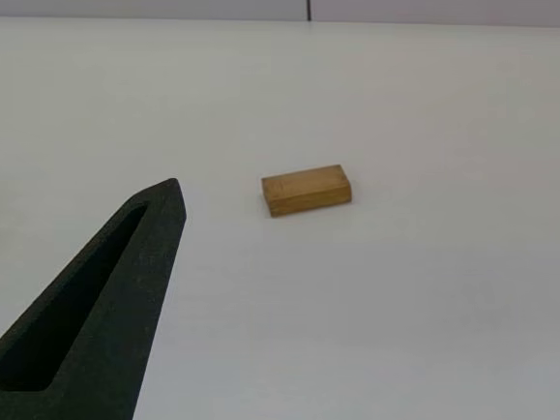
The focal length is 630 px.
> Depth-wise, which is further back, the rectangular block at (307, 191) or the surface at (373, 63)?
(A) the rectangular block at (307, 191)
(B) the surface at (373, 63)
B
> How far are the rectangular block at (307, 191) and the surface at (373, 63) from each other?
(A) 6 inches
(B) 9 inches
B
> What's the z-distance of the surface at (510, 106) from the camera?
(A) 22 inches
(B) 12 inches
(C) 40 inches
(D) 6 inches
A
